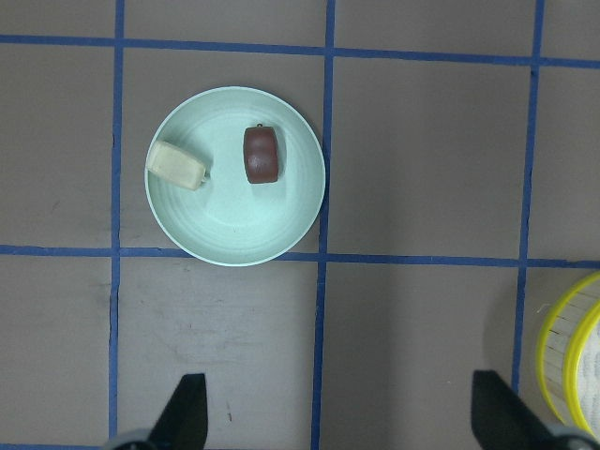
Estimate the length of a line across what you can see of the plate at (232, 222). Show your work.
Actual size ≈ 20.0 cm
Edges: (220, 263), (251, 88)
Apparent size = √((251 - 220)² + (263 - 88)²) = 178 px
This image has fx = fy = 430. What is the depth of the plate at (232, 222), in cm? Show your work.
Depth = focal length × actual size / apparent size = 430 × 20.0 / 178 = 48.3 cm
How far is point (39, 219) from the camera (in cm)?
50.6
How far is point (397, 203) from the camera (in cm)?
51.8
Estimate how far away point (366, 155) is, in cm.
51.4
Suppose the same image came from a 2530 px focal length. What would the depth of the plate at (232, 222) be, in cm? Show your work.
Depth = focal length × actual size / apparent size = 2530 × 20.0 / 178 = 284.3 cm
